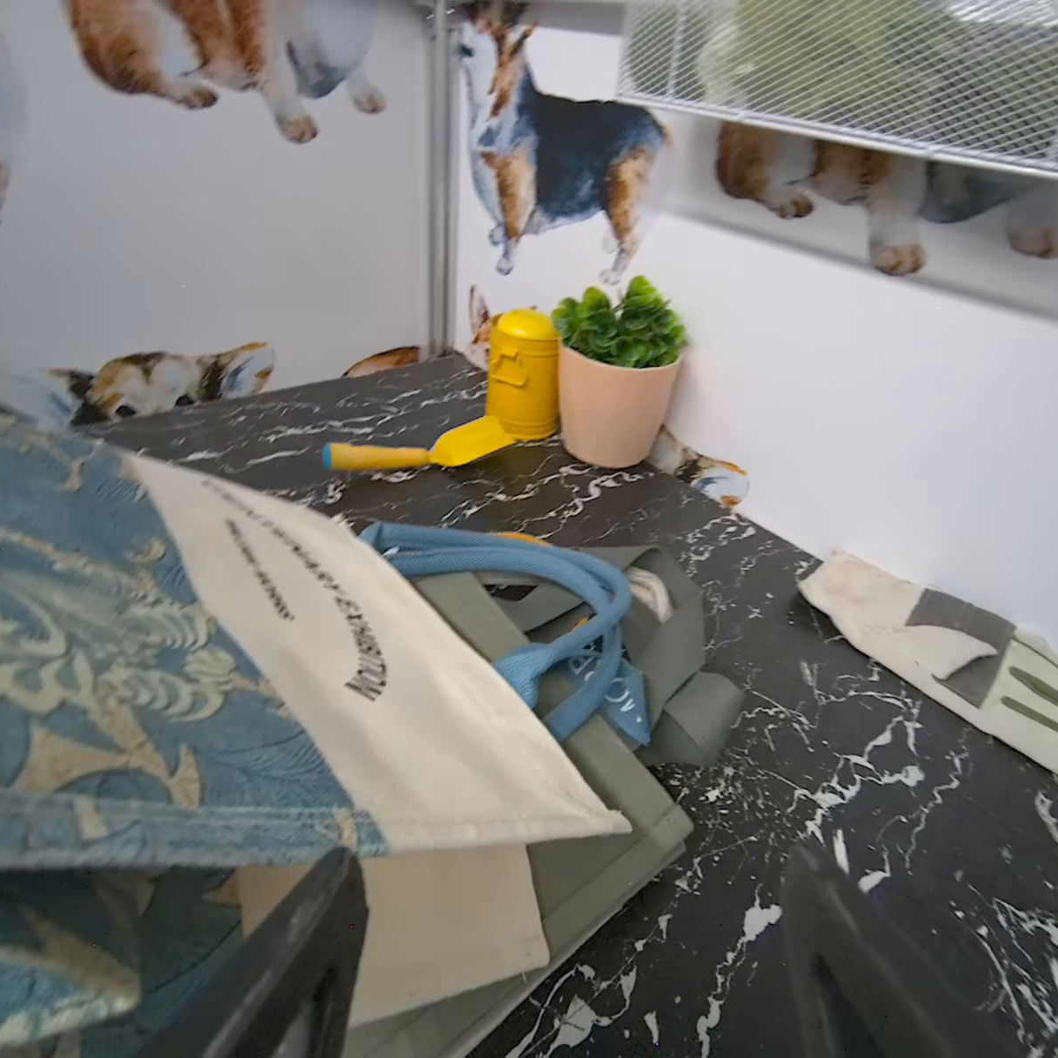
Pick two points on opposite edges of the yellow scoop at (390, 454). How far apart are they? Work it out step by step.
Real size ~ 19.1 cm
Edge pixels: (324, 466), (509, 434)
Size in pixels = sqrt((509 - 324)**2 + (466 - 434)**2) = 188 px
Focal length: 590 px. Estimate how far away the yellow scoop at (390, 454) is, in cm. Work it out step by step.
Depth = focal length * real size / size in pixels = 590 * 19.1 / 188 = 59.9 cm
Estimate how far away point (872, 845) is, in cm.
35.1
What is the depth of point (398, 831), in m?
0.18
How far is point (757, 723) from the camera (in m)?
0.41
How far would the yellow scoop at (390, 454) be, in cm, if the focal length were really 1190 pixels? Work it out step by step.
Depth = focal length * real size / size in pixels = 1190 * 19.1 / 188 = 120.9 cm
